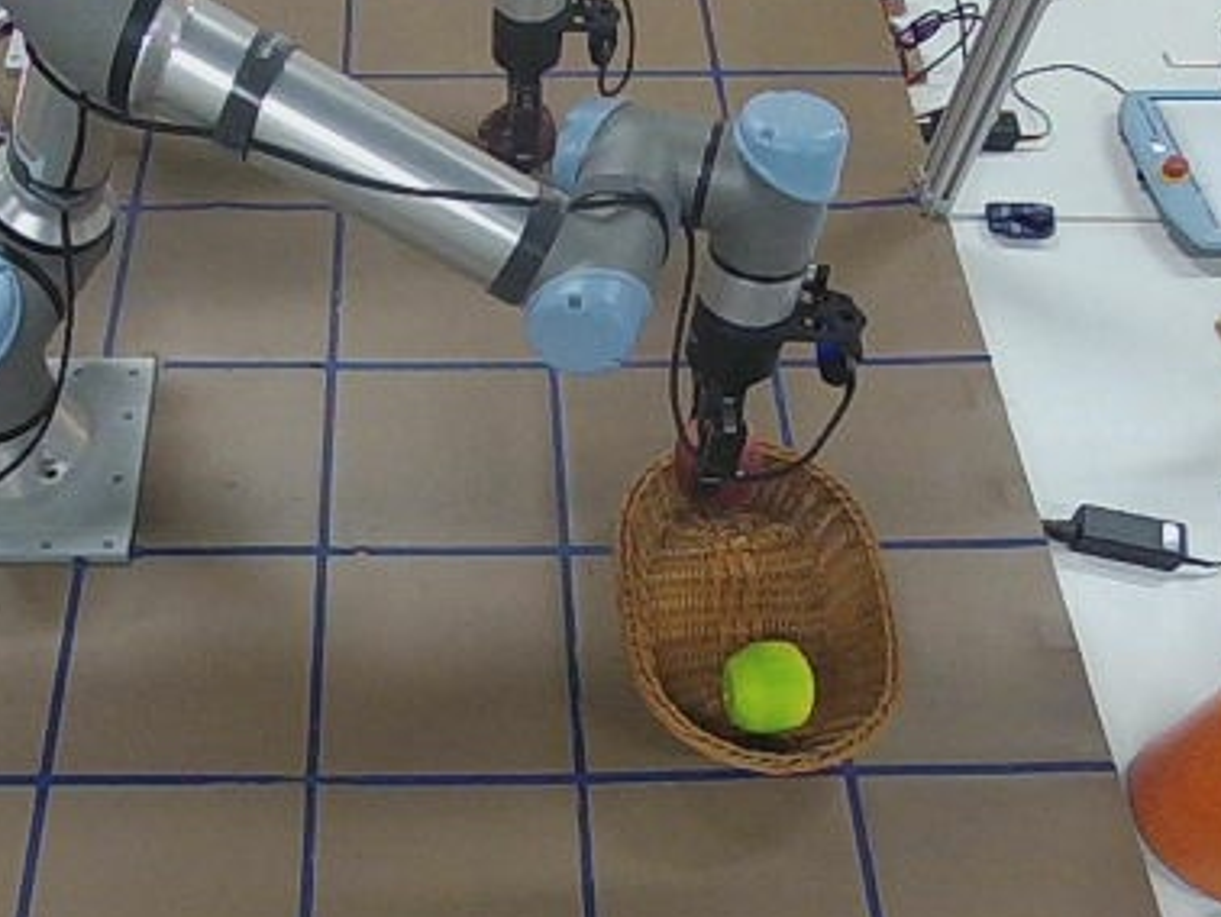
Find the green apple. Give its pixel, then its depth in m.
(770, 686), 1.005 m
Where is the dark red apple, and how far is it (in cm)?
(521, 137), 126.3 cm
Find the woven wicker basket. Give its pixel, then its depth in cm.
(760, 628), 111.8 cm
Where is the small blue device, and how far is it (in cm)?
(1002, 217), 149.3 cm
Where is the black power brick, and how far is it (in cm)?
(1093, 527), 126.4 cm
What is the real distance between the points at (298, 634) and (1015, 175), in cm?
114.4
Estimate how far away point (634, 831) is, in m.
1.037
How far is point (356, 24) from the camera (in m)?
1.605
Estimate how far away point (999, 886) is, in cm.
101.1
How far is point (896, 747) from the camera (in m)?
1.075
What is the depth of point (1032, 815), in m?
1.043
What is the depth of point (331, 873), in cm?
102.4
